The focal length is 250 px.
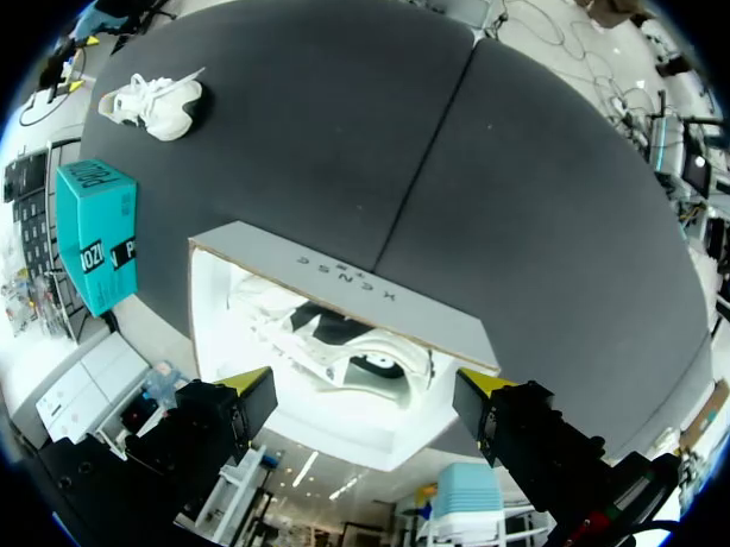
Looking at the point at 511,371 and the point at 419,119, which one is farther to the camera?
the point at 511,371

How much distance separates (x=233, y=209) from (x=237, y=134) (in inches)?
4.40

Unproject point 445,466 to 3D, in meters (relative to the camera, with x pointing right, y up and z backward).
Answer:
(0.712, -1.712, -1.660)

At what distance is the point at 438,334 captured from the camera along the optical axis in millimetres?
245

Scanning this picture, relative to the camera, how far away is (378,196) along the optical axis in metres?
0.286

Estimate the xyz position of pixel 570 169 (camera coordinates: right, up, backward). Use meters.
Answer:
(0.264, 0.137, -0.222)

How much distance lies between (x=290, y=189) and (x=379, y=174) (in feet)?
0.379

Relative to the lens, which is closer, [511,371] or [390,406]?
[390,406]

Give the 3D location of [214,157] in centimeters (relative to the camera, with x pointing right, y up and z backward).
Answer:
(-22.6, 17.6, -30.0)

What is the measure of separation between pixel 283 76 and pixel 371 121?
14.5 cm

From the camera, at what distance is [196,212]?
0.337 meters

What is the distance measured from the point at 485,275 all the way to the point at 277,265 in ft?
0.819

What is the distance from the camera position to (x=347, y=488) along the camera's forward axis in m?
2.094

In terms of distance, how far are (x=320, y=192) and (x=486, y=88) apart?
24.8 centimetres

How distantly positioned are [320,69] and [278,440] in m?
2.565

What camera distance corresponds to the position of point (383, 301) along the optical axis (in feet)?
0.876

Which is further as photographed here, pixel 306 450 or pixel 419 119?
pixel 306 450

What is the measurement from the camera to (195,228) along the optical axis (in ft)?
1.144

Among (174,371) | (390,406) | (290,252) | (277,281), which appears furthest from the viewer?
(174,371)

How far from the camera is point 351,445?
36.8cm

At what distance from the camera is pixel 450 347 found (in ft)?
0.753

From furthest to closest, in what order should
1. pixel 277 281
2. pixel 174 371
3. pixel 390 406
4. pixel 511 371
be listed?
pixel 174 371
pixel 511 371
pixel 390 406
pixel 277 281

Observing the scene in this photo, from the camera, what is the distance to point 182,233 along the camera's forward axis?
0.358m
